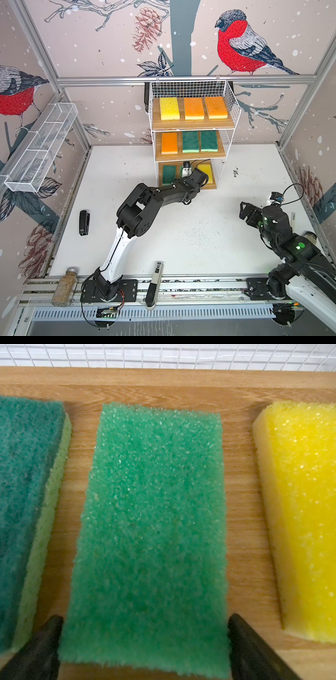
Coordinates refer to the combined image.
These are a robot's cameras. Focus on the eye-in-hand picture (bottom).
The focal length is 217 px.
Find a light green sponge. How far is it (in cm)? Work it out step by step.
Location: (150, 519)
Endpoints: (143, 668), (173, 409)
Span in pixels = sqrt((173 - 143)^2 + (668 - 409)^2) = 261 px
Real span ≈ 11.5 cm
Depth = focal length * real span / span in pixels = 217 * 11.5 / 261 = 9.6 cm
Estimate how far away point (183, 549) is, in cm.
9.6
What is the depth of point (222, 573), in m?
0.093
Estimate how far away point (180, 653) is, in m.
0.082
